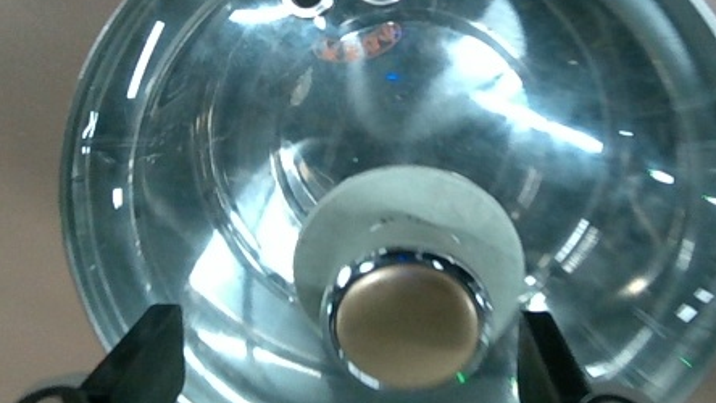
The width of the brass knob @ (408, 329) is 3.5 cm.
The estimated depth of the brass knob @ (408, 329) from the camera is 15.1 cm.
